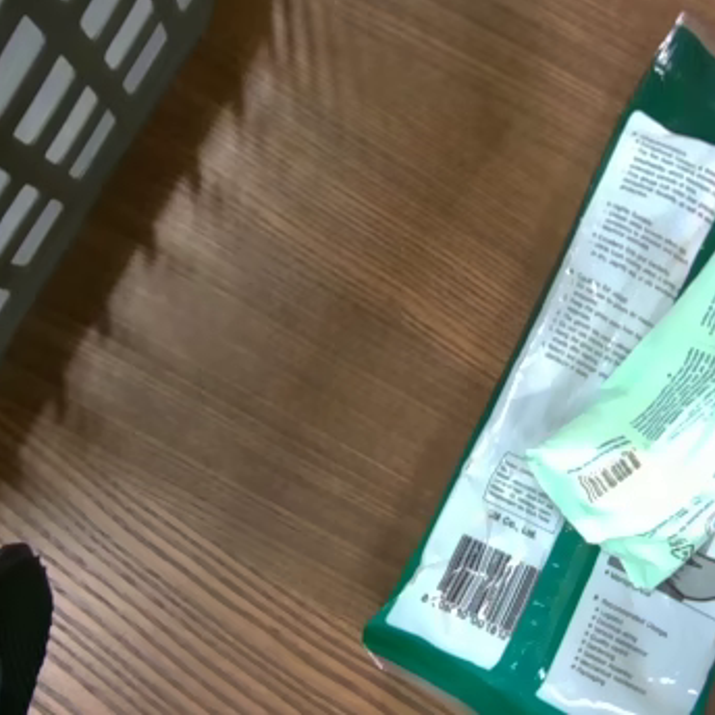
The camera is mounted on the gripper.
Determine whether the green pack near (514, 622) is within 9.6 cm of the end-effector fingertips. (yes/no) no
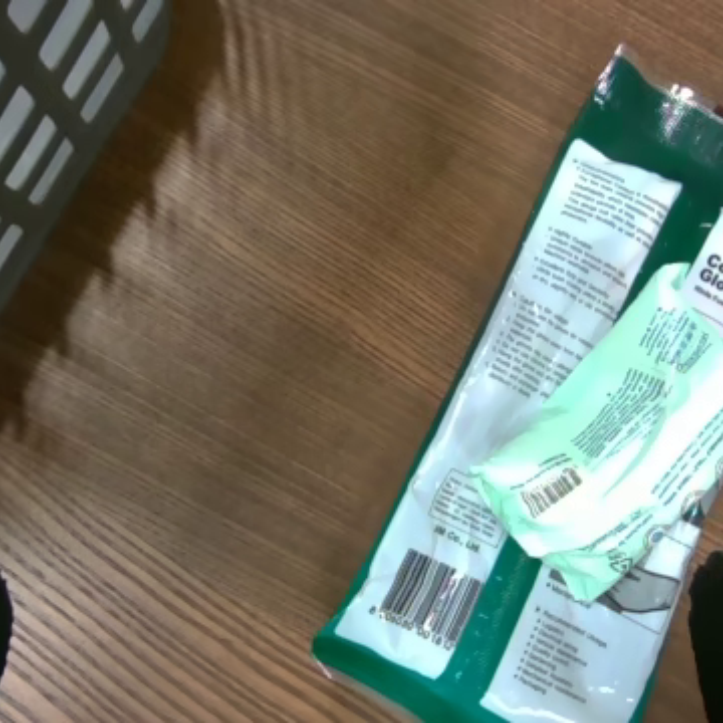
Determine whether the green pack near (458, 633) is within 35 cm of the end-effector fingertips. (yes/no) yes
